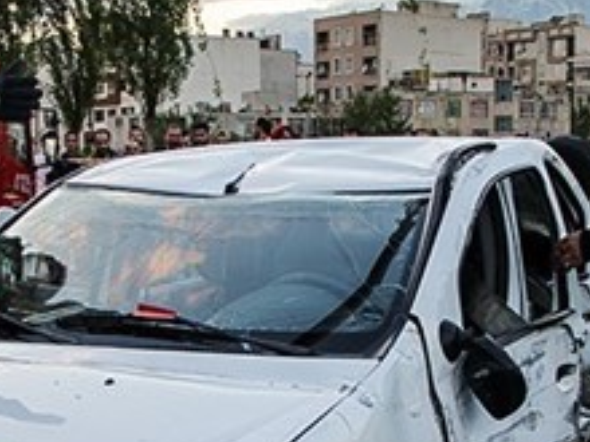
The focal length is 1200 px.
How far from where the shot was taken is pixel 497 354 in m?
3.04

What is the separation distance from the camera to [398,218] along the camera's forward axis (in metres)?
3.47

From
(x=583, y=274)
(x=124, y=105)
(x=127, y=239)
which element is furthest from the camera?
(x=124, y=105)

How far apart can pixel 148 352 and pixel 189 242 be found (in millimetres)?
533

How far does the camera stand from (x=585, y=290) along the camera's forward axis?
14.6ft

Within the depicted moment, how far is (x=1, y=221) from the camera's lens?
13.0ft

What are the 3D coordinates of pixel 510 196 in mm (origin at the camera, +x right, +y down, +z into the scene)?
(711, -77, 4002)

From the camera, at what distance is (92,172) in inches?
162

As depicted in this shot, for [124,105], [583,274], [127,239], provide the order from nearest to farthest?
[127,239] < [583,274] < [124,105]

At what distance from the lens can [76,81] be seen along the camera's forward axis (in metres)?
35.1

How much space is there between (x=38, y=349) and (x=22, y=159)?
9525 millimetres

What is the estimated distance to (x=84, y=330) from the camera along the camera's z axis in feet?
10.6

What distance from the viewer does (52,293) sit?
11.3 ft

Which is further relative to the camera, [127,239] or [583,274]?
[583,274]

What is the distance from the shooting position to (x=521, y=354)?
355 centimetres

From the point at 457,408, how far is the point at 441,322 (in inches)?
9.0

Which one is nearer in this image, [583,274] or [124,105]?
[583,274]

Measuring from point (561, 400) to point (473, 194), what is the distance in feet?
2.43

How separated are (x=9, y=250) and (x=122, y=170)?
535 mm

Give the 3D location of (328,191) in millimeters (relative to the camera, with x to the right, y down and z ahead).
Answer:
(101, -87, 3663)

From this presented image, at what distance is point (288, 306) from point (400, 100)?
78.5 meters

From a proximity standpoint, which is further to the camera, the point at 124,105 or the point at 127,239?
the point at 124,105

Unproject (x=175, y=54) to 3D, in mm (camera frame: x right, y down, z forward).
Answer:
(-3411, -4711, 34874)
